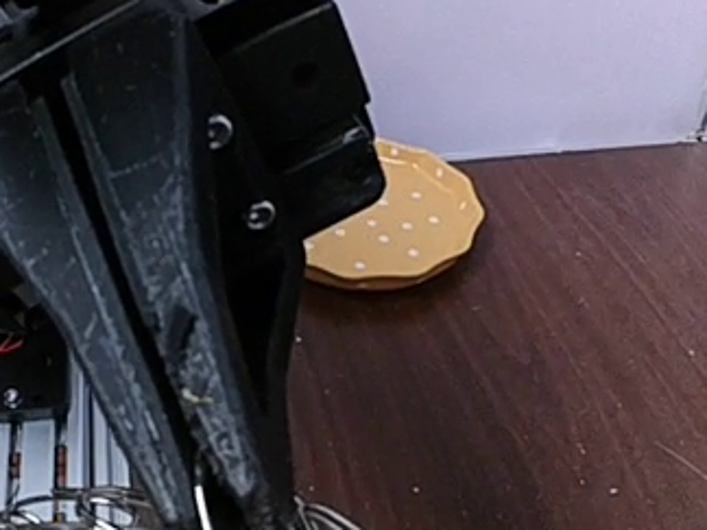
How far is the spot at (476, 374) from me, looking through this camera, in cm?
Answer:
49.8 centimetres
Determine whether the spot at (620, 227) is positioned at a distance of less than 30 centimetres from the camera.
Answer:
no
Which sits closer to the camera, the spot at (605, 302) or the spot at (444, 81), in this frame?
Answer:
the spot at (605, 302)
